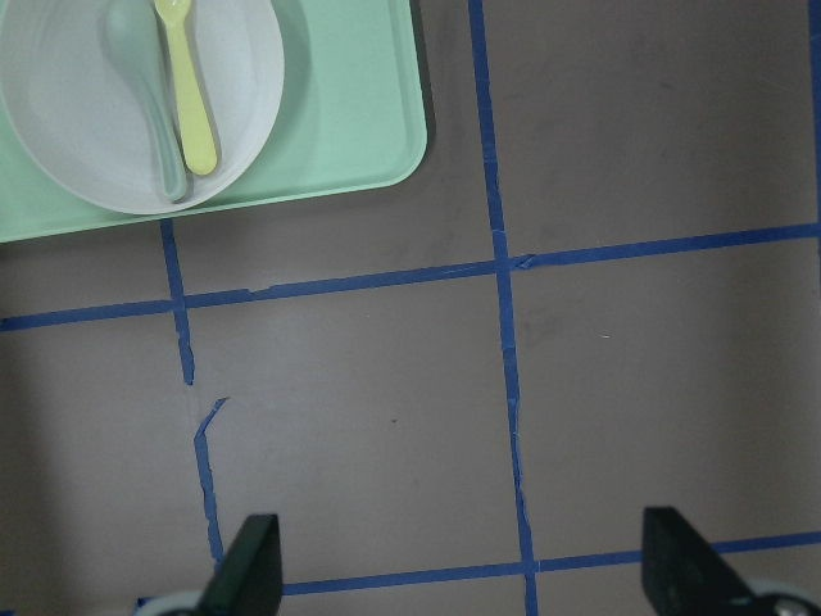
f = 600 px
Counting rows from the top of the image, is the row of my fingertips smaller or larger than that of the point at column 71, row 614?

smaller

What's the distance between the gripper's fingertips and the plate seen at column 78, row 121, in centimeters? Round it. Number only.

42

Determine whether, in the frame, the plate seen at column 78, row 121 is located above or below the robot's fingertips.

above

